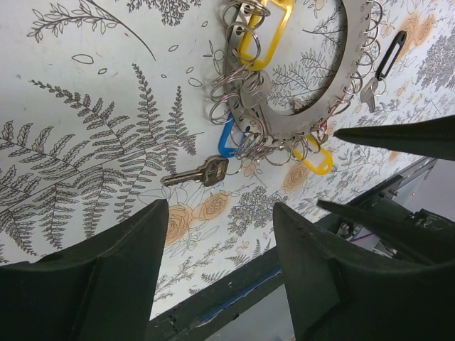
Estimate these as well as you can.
required lateral move for the yellow-tagged key @ x=275, y=23 = right
estimated depth of the yellow-tagged key @ x=275, y=23 = 6.7 inches
